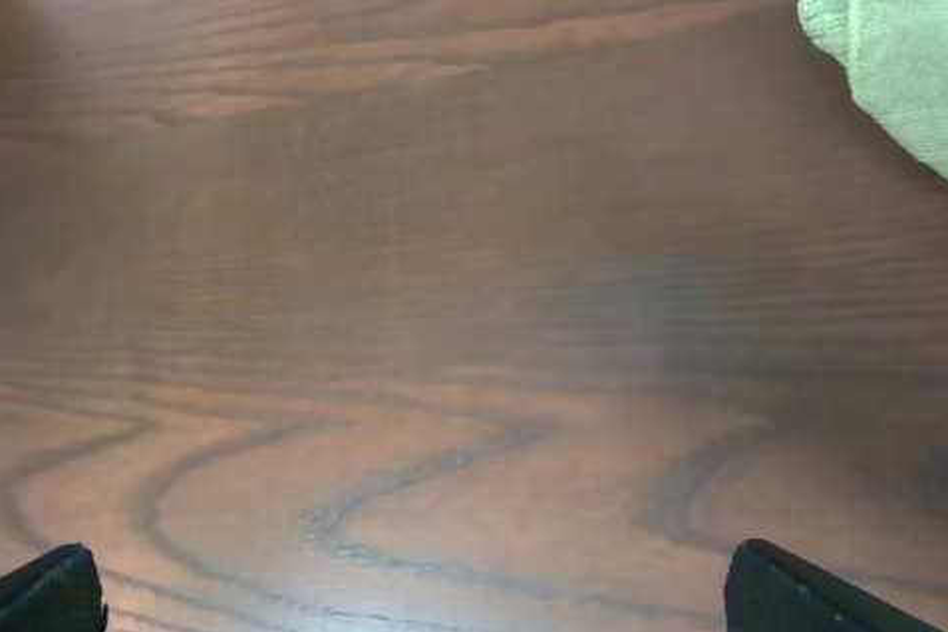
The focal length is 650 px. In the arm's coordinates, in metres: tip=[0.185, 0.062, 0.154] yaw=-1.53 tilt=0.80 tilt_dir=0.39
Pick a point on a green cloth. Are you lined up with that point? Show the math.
Green cloth: at (941, 60)
Where the gripper would land if it went straight down: (550, 576)
Offset right in the image ≈ 0.151 m
Offset up in the image ≈ 0.176 m
Image right, in the arm's axes = (cos(yaw), sin(yaw)) = (cos(-1.53), sin(-1.53)) = (0.041, -0.999)
Image up, in the arm's axes = (-sin(yaw), cos(yaw)) = (0.999, 0.041)
Move = offset right · image right + offset up · image up = 0.151 · (0.041, -0.999) + 0.176 · (0.999, 0.041) = (0.182, -0.144) m
Goal = tip + move = (0.185, 0.062) + (0.182, -0.144) = (0.367, -0.082) m
Distance to move = √(0.182² + (-0.144)²) = 0.232 m
Lined up (within 0.02 m)? 0.232 ≥ 0.02, so no
